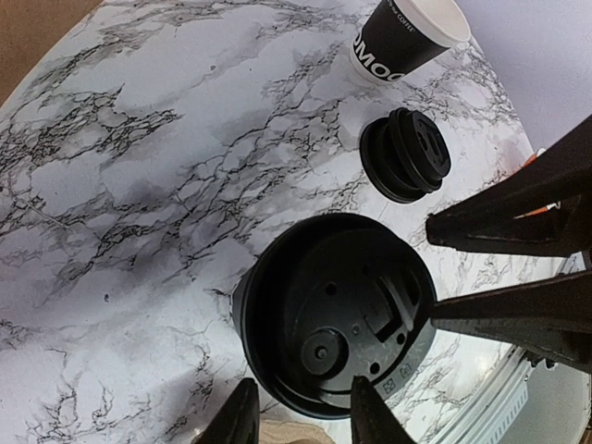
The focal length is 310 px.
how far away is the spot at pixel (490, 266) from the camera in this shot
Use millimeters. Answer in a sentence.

The camera is separated from the spot at pixel (490, 266) by 337mm.

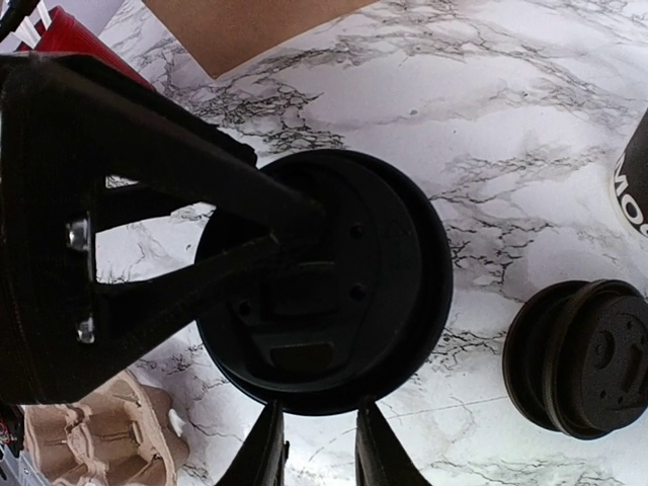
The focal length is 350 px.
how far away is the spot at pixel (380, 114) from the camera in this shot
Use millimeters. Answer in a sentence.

The camera is separated from the spot at pixel (380, 114) by 245mm.

